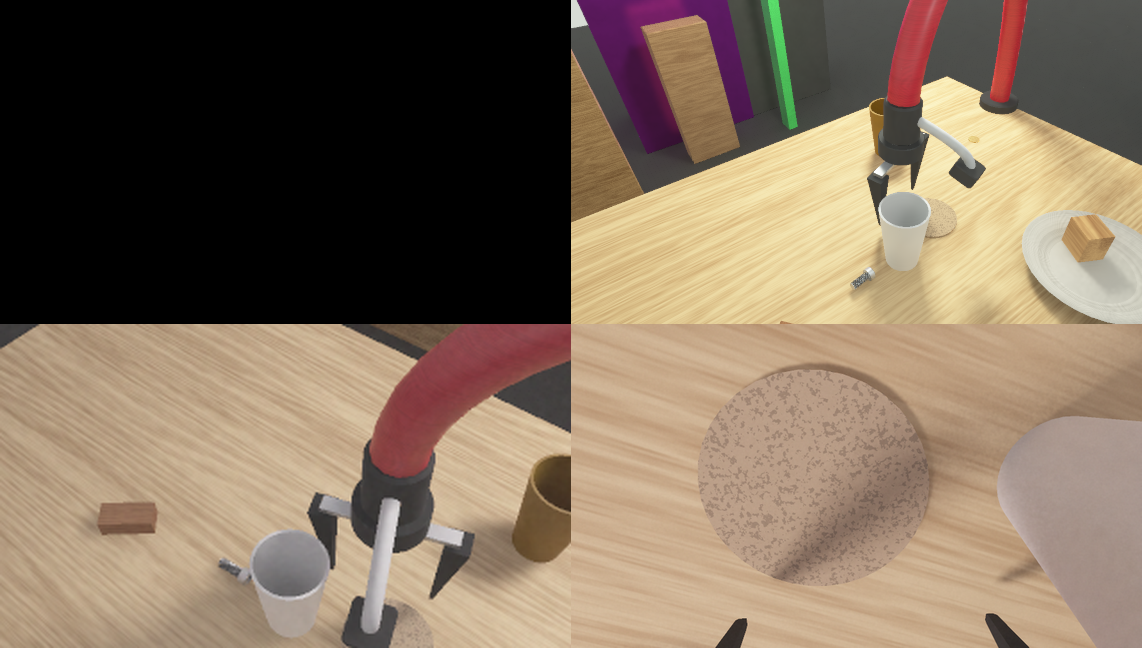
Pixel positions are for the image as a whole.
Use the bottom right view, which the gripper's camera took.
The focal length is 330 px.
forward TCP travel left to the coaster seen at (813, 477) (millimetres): 12
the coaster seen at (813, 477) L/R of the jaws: left
